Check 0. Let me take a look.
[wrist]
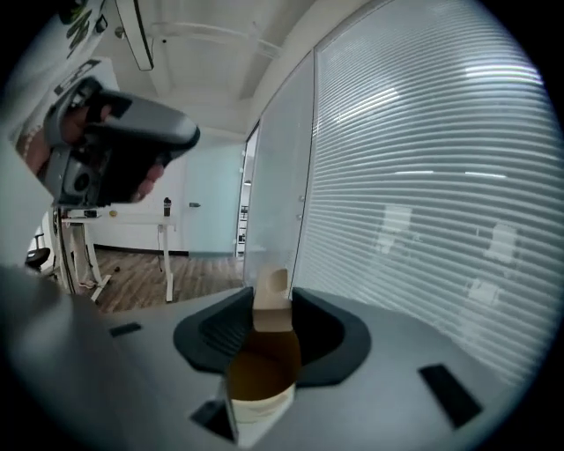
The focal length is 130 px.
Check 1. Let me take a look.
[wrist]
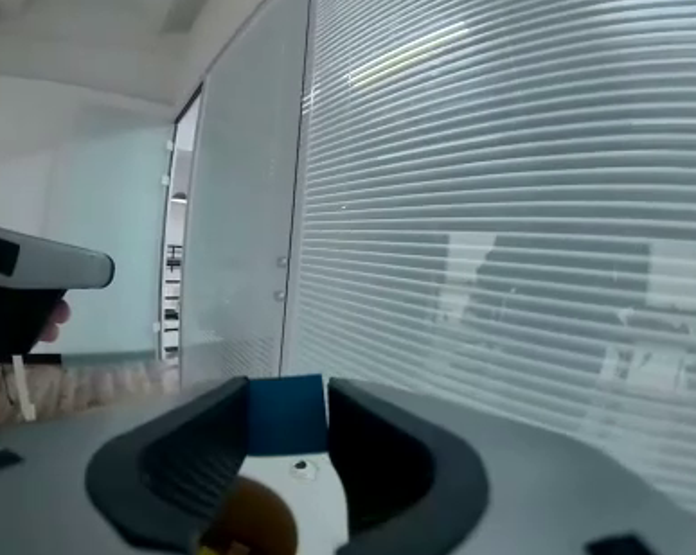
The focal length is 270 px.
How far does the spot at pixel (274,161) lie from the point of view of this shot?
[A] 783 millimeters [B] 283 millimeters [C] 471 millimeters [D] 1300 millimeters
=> A
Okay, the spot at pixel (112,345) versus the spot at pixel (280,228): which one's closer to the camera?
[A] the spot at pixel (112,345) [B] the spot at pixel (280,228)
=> B
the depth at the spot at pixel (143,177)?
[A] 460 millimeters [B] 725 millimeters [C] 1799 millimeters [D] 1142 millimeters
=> C
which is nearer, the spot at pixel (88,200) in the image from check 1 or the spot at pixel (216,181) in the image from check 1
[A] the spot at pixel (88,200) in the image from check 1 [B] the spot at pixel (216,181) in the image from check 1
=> B
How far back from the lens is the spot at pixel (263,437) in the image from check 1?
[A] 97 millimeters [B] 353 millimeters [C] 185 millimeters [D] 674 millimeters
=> A
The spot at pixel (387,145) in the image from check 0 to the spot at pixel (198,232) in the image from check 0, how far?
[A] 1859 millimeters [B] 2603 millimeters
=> B
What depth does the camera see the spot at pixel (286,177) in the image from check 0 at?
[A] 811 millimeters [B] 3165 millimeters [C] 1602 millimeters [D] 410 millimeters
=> A
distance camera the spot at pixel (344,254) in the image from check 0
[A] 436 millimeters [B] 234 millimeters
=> A
